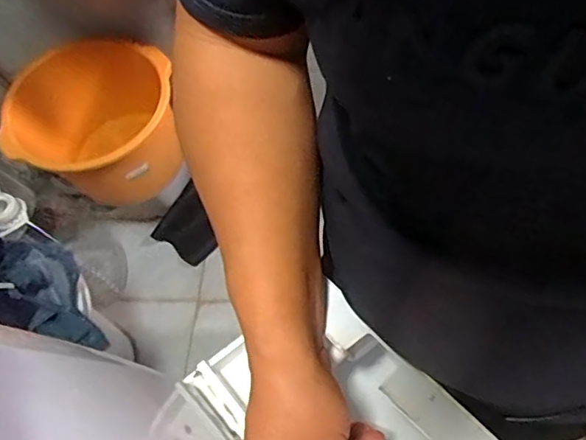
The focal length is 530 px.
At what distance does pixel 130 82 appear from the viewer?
4.295ft

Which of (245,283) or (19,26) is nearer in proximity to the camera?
(245,283)

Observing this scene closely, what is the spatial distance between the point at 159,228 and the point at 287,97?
3.760 feet

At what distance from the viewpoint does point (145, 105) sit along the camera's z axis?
53.84 inches

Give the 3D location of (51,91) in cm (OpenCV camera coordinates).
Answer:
(-46.5, -24.9, 114.2)

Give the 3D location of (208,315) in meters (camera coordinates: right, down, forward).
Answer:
(-0.206, 0.244, 1.374)

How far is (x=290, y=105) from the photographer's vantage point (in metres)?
0.36

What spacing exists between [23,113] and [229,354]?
31.90 inches

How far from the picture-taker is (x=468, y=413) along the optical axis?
343mm

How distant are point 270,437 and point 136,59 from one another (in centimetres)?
113.1

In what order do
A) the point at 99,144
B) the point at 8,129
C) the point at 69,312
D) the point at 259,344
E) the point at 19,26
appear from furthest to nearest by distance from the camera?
the point at 99,144 > the point at 19,26 > the point at 8,129 > the point at 69,312 > the point at 259,344

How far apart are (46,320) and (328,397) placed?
2.155 ft

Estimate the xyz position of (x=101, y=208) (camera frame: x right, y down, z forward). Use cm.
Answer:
(-46.4, -2.2, 139.8)

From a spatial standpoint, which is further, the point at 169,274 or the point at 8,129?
the point at 169,274

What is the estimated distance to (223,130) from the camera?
0.35 m

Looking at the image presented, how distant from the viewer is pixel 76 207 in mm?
1333

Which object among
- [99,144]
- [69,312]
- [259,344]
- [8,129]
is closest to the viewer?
[259,344]

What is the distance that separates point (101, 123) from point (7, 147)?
9.51 inches

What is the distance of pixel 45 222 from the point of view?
126.6 centimetres

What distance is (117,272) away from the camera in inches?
55.15

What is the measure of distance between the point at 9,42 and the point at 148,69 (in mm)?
271

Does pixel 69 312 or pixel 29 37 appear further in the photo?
pixel 29 37

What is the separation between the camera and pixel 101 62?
1.22 metres
